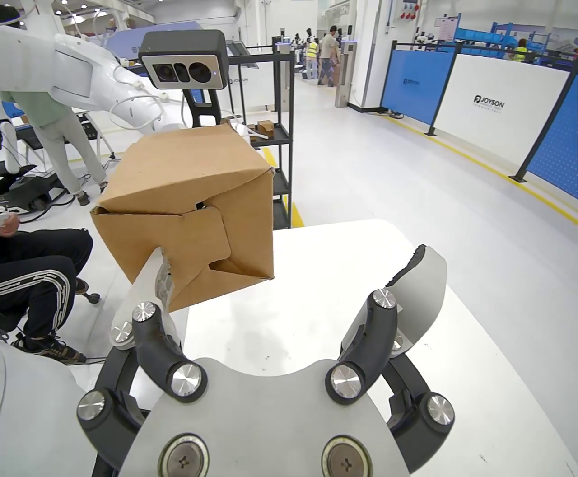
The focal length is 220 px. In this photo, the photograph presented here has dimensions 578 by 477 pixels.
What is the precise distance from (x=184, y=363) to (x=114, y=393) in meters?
0.031

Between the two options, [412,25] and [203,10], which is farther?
[203,10]

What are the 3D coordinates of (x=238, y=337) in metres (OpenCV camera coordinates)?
(-0.065, 0.197, 0.434)

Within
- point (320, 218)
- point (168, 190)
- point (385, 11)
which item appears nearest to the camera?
point (168, 190)

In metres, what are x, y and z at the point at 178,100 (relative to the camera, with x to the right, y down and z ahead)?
(-0.134, -0.202, 0.312)

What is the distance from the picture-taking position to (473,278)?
4.187 ft

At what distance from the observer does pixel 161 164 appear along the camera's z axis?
0.133 metres

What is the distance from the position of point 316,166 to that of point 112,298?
2.177 metres

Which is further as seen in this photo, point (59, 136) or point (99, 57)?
point (59, 136)

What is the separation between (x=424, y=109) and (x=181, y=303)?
4.268 meters

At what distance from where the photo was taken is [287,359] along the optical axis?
1.304 feet

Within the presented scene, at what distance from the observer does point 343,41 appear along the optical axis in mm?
3581

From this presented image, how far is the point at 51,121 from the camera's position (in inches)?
64.88

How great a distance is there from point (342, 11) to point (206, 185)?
620.7 cm

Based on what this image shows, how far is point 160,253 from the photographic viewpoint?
0.408ft

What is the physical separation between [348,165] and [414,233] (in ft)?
3.822

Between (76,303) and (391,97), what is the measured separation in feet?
16.133

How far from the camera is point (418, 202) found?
1.870 m

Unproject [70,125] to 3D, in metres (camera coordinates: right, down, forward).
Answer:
(-1.689, -0.963, 1.778)

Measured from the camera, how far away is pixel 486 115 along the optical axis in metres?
2.246

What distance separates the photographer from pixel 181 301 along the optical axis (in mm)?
162

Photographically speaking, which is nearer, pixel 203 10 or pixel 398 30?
pixel 398 30

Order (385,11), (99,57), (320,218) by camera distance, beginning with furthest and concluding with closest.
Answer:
(385,11)
(320,218)
(99,57)
